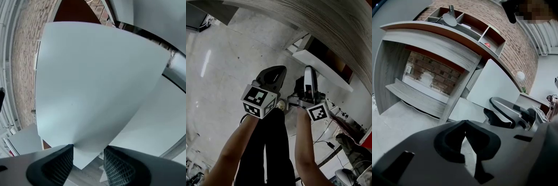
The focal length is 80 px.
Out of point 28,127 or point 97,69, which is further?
point 28,127

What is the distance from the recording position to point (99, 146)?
0.084 m

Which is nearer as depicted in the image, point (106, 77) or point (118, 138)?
point (106, 77)

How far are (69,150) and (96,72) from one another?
0.089 metres

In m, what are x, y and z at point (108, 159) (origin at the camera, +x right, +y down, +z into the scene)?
(0.019, 0.074, 0.070)

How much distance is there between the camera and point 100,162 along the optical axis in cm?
62.5

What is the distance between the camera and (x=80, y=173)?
467mm

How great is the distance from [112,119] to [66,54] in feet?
0.257

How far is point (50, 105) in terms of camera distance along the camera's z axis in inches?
3.82

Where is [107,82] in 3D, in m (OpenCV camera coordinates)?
(0.012, -0.009, 0.067)

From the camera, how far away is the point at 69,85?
8.1cm

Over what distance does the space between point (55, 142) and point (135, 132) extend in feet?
0.497

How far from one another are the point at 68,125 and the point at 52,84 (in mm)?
57

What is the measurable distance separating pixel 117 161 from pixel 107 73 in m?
0.079

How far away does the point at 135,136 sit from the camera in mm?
137

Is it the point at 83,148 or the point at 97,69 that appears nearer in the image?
the point at 97,69

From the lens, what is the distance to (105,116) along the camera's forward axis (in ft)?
0.240

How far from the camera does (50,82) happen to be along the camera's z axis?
9.1cm

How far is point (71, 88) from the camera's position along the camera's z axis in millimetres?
82

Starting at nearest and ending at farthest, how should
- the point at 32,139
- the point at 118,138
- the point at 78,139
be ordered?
1. the point at 78,139
2. the point at 118,138
3. the point at 32,139

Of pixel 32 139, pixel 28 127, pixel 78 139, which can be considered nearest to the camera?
pixel 78 139

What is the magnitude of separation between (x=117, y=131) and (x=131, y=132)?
94mm

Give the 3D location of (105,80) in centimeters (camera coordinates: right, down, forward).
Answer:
(1.0, -1.1, 6.7)
